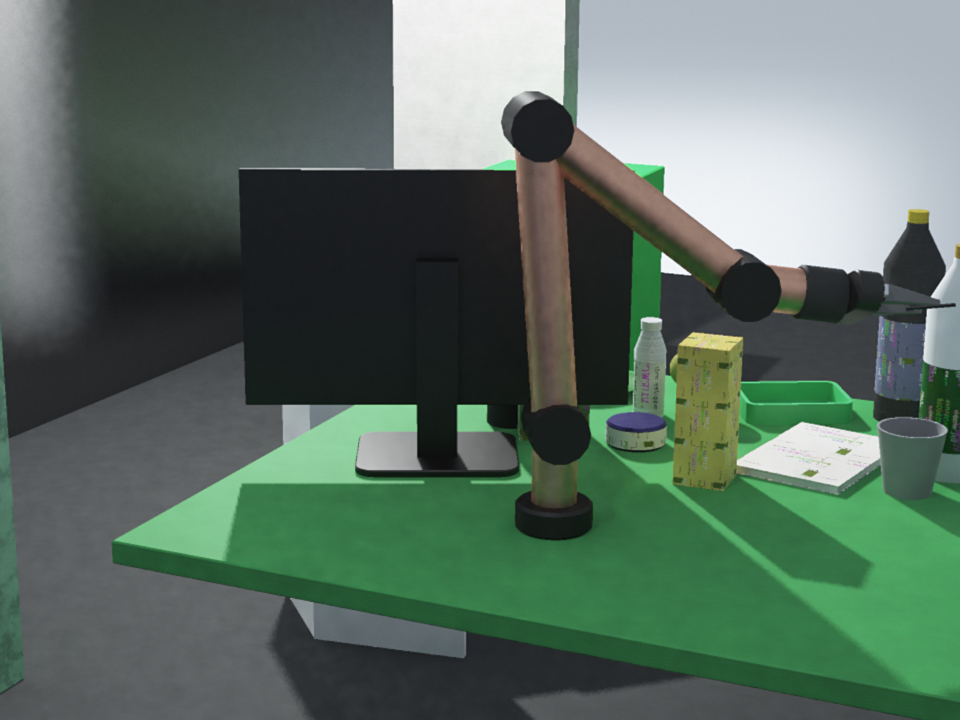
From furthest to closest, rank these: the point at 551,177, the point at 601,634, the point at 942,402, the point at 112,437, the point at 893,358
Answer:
1. the point at 112,437
2. the point at 893,358
3. the point at 942,402
4. the point at 551,177
5. the point at 601,634

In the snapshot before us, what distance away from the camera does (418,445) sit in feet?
7.739

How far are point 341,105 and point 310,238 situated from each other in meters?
4.430

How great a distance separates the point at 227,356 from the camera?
19.803 ft

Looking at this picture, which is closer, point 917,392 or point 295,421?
point 917,392

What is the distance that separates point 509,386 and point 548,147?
481 mm

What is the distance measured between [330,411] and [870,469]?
155.2 cm

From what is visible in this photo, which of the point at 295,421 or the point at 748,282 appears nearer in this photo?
the point at 748,282

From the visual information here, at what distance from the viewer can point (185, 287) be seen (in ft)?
19.249

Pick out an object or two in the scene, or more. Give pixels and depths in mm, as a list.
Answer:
- book [814, 458]: 2364 mm
- bottle [650, 369]: 2549 mm

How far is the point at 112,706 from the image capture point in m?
3.499

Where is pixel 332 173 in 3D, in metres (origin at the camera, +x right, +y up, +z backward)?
(-0.193, 0.244, -2.284)

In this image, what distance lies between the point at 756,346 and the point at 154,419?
2.177 metres

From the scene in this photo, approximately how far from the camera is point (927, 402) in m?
2.305

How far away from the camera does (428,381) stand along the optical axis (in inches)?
91.93

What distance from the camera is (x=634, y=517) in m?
2.176

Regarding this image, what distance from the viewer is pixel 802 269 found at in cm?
208.6

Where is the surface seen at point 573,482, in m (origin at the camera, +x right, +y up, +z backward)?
(0.113, -0.148, -2.109)
